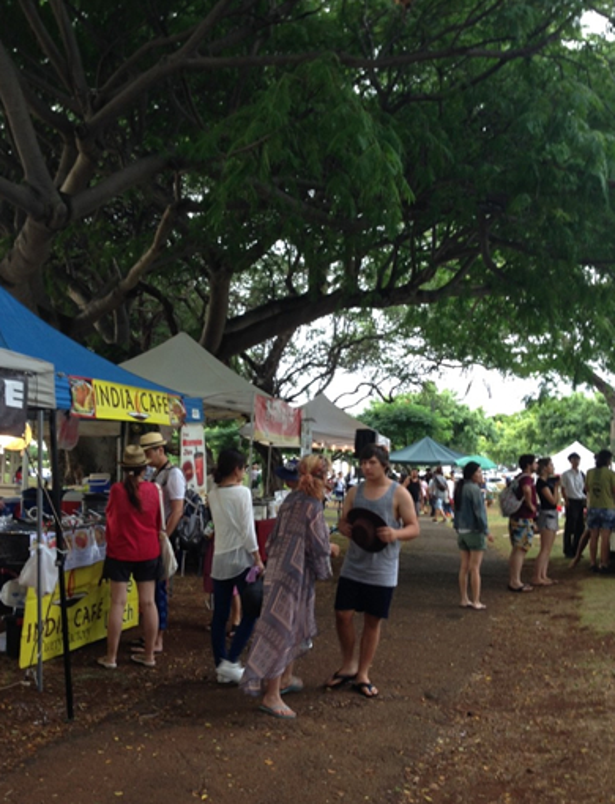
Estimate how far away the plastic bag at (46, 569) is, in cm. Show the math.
Endpoints: (45, 544), (27, 588)
True span ≈ 34.1 cm
Span in the image = sqrt((45 - 27)^2 + (588 - 544)^2) = 48 px
Focal length ≈ 880 px
Distance = focal length * true span / span in the image = 880 * 34.1 / 48 = 625.2 cm
